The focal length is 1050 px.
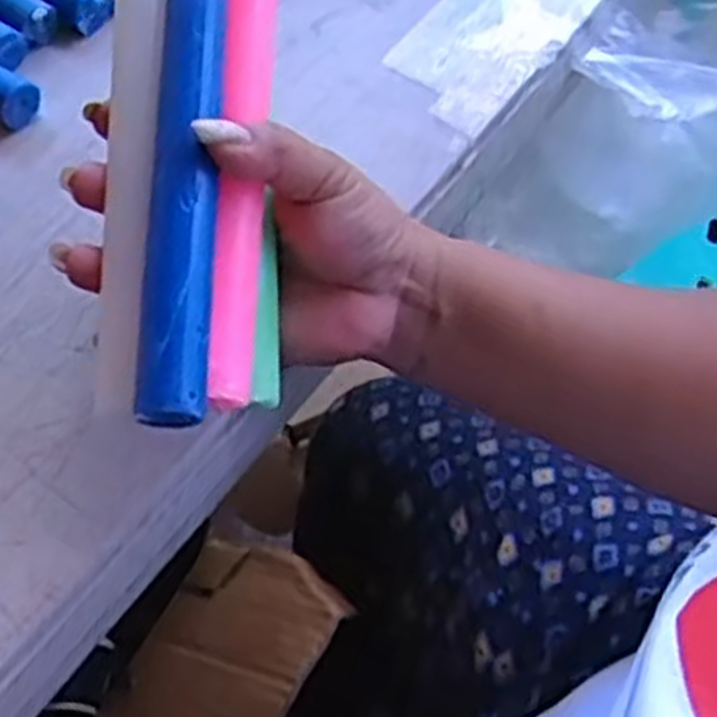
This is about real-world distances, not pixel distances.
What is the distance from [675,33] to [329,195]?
54.1 cm

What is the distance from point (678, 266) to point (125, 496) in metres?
0.591

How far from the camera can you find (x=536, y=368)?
399 millimetres

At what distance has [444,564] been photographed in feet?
1.828

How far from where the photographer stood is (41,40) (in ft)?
1.670

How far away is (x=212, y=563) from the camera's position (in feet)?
2.173

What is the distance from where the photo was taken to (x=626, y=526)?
0.519 metres

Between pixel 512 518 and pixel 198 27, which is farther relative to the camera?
pixel 512 518

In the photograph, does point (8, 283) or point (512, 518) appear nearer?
point (8, 283)

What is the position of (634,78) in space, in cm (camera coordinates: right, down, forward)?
(14.6, -14.8, 53.7)

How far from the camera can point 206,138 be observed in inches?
13.18

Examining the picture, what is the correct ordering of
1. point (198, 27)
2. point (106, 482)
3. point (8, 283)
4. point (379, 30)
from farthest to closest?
point (379, 30)
point (8, 283)
point (106, 482)
point (198, 27)

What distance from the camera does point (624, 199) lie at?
2.100ft

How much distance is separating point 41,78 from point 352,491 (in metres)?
0.280

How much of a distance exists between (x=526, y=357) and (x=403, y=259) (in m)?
0.059

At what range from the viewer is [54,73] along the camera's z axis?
1.654ft

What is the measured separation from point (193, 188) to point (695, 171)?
402mm

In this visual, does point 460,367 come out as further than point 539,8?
No

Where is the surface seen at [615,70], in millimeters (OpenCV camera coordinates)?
(135, -151, 534)

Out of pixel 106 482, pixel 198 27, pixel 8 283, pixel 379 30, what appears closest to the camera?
pixel 198 27

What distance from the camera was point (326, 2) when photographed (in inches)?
20.72

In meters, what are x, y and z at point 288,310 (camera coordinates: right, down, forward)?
(-0.026, -0.019, 0.388)
